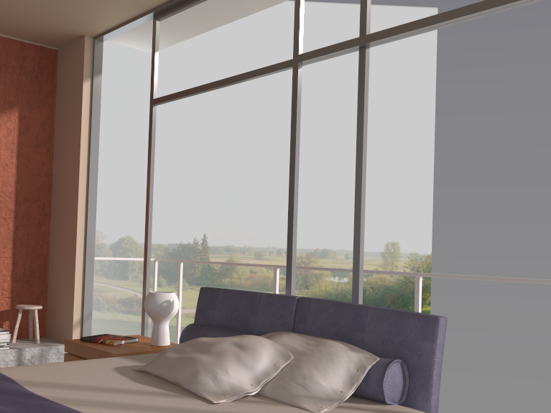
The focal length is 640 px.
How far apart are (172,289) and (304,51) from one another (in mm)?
9869

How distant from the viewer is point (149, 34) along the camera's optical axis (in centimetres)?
593

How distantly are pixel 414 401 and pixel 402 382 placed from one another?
0.10 metres

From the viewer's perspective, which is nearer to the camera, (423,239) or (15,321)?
(15,321)

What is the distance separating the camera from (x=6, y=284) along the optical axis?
233 inches

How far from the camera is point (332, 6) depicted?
23.7m

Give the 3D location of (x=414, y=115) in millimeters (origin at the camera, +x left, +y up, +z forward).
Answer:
(-5070, 3287, 23614)

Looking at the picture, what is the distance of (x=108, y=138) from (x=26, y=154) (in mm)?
17119

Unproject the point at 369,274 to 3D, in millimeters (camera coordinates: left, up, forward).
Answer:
(-3395, -2471, 23090)

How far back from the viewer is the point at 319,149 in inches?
916

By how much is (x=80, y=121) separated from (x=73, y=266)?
136 cm

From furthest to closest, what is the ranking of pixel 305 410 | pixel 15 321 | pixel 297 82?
pixel 15 321
pixel 297 82
pixel 305 410

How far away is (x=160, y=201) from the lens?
22722 mm

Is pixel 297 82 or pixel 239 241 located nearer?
pixel 297 82

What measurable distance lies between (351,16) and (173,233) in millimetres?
10225

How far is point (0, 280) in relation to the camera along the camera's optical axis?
5888 mm

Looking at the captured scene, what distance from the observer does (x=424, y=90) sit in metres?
23.7

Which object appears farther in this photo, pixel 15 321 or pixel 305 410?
pixel 15 321

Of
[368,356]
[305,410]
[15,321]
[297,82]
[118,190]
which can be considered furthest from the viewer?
[118,190]

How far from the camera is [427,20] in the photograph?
3.36 meters

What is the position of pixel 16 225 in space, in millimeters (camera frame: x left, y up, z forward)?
(2484, -179, 6021)

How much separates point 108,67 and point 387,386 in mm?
22051

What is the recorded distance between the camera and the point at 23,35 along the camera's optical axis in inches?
237
